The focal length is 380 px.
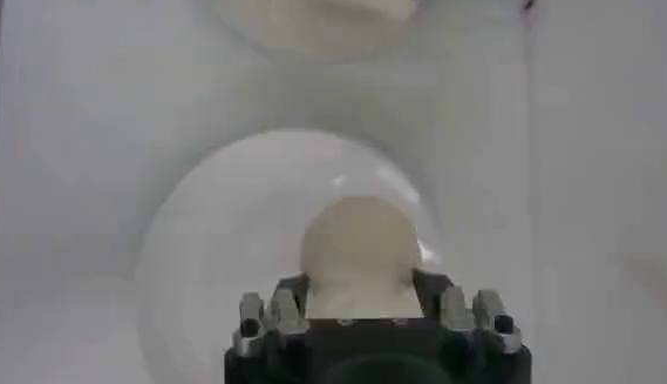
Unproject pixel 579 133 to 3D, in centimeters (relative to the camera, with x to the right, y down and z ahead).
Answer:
(30.0, -7.1, 45.2)

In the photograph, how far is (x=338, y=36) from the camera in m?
0.408

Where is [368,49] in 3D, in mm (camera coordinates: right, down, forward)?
(39, -156, 419)

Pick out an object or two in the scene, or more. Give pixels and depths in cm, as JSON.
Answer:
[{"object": "plate", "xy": [203, 264], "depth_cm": 35.0}]

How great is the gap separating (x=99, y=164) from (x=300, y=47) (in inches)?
8.65

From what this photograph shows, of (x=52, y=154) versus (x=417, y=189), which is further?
(x=417, y=189)

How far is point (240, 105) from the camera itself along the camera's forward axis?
37.4cm

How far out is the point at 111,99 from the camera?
34.1 cm

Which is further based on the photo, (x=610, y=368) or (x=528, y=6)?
(x=528, y=6)

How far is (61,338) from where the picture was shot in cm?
31.6

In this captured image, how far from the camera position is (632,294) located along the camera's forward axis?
38.8 centimetres

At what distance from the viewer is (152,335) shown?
334mm

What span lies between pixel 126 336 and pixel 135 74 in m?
0.230

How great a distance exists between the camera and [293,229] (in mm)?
377

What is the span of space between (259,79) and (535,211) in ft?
1.201

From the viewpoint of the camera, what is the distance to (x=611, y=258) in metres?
0.411

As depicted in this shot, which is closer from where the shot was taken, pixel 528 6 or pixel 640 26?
pixel 640 26

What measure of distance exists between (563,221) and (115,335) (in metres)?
0.499
